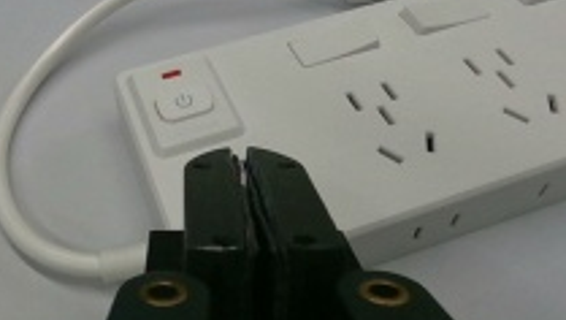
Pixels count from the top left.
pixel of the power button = (185, 101)
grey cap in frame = no
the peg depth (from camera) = not in the image
